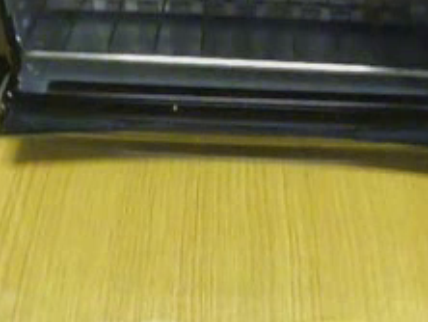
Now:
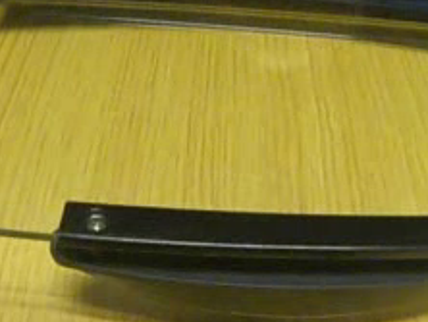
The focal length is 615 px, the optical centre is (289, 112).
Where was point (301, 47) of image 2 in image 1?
[278, 173]
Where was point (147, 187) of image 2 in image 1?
[148, 315]
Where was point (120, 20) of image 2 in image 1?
[121, 150]
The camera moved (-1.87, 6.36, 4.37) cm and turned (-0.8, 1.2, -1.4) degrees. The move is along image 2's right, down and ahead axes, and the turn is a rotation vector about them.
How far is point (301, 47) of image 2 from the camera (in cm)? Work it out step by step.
In image 1: (278, 173)
Lens distortion: too large to triangulate
Depth by eye ≈ 27.1 cm
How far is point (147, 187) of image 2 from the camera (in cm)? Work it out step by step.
In image 1: (148, 315)
Lens distortion: too large to triangulate
Depth by eye ≈ 20.3 cm
